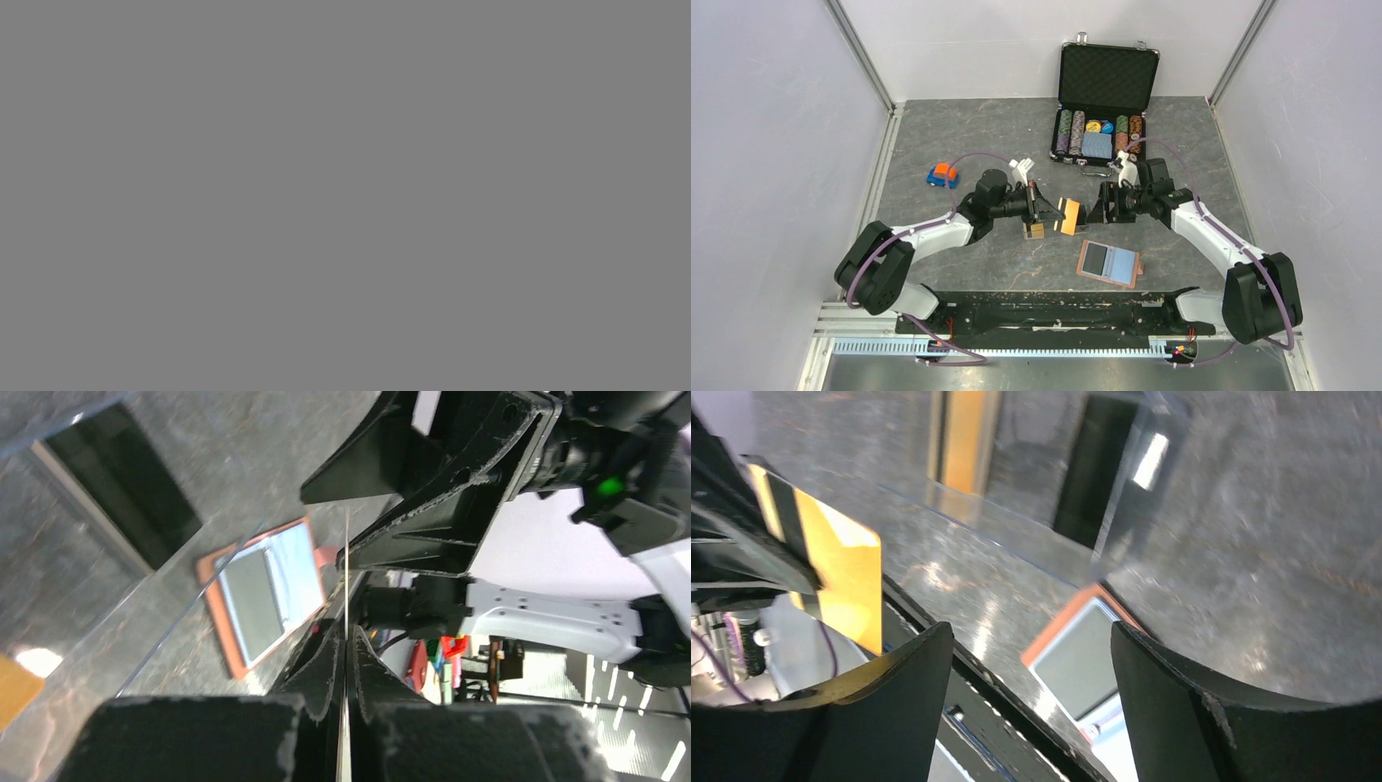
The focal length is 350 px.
- I want to know the distance between the gripper fingertips and the black card near (1094, 469). [inches] Tell me briefly.
- The separation between the fingertips and the black card near (1094, 469) measures 4.7 inches.
- How far does the arm still need to advance before the fingertips are even with the gold card near (964, 440)? [inches] Tell me briefly.
- The approach depth from the fingertips to the gold card near (964, 440) is about 6.8 inches.
